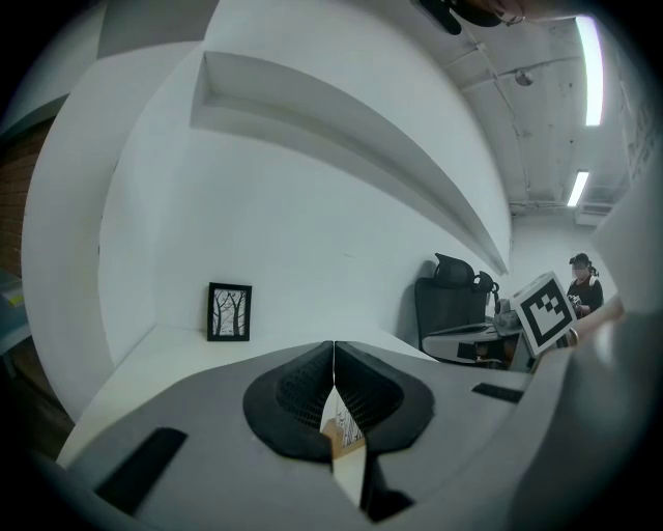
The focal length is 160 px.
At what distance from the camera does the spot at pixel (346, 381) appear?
That's 88 mm.

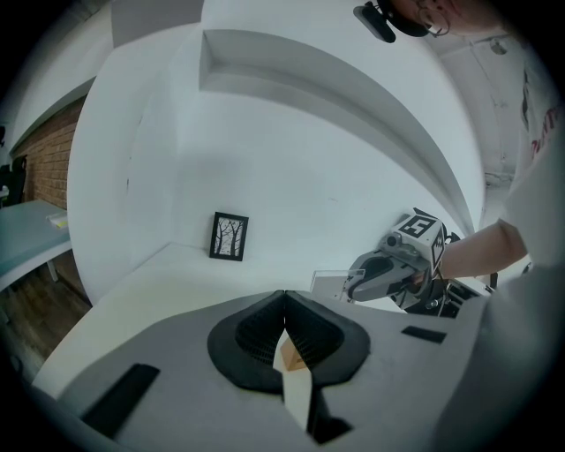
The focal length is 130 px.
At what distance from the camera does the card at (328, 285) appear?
That's 153 mm.

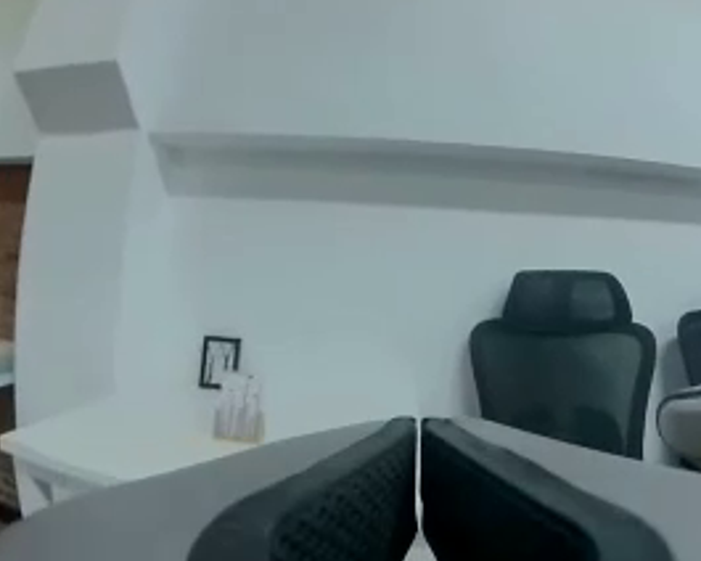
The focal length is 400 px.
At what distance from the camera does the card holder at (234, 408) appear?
That's 841 mm.

